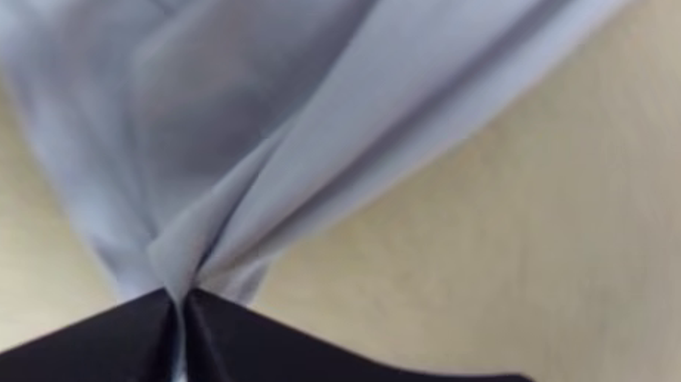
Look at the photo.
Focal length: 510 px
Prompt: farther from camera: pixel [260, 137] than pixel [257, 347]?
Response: yes

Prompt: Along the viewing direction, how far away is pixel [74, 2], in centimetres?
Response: 13.5 centimetres

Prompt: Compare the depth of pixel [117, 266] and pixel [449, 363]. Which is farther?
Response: pixel [449, 363]

